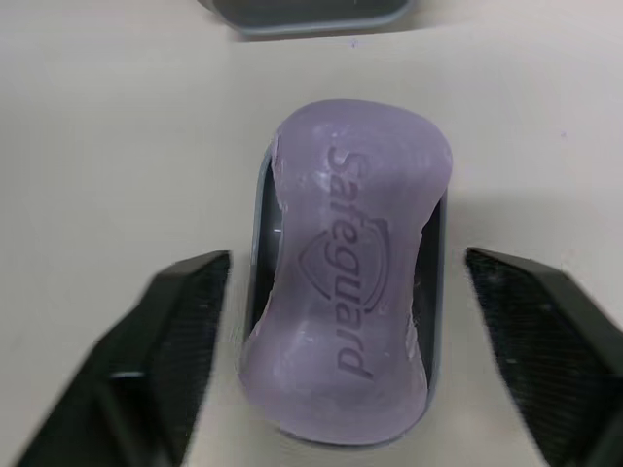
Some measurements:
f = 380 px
**Need depth of pixel (335, 307) from the camera. Measure in cm. No need to be exact. Spell it out.**
eight centimetres

**How much distance separates the camera from pixel (398, 302)? Measure in cm. No need to be exact. Spell it out.**
eight centimetres

**Pixel (268, 56) or pixel (361, 429), farther from camera?**
pixel (268, 56)

